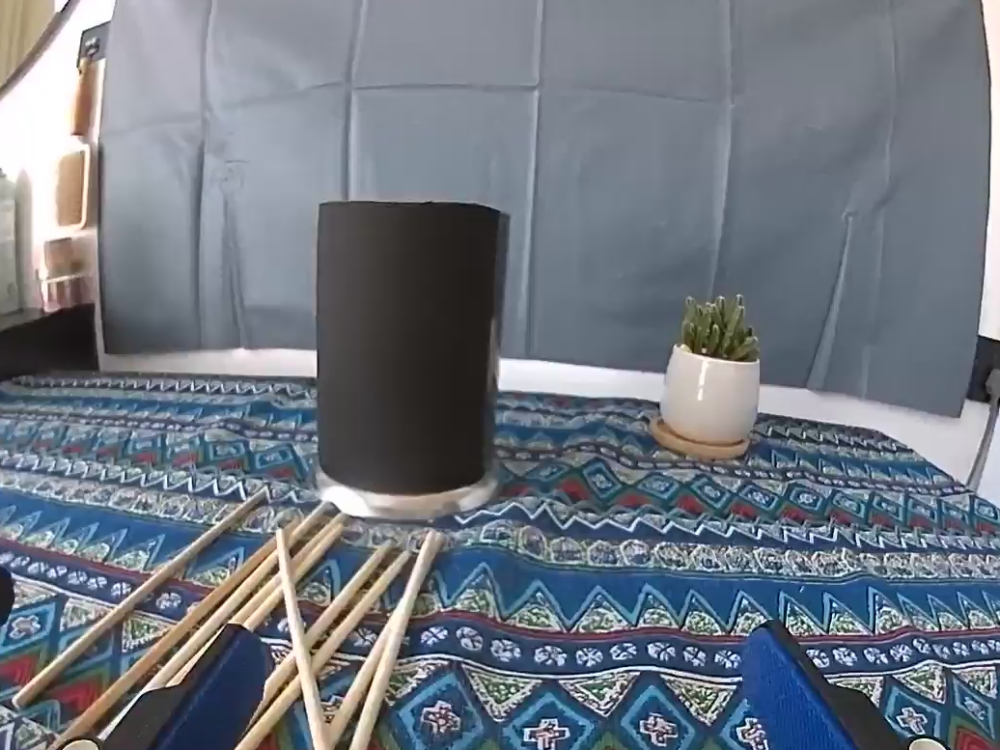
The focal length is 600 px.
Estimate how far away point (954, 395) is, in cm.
60.1
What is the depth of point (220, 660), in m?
0.090
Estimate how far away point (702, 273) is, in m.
0.593
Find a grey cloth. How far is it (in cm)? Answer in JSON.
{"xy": [692, 97], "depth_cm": 52.3}
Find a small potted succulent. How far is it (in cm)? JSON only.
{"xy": [714, 362], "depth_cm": 41.0}
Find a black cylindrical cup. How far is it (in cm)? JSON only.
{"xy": [408, 280], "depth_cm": 27.4}
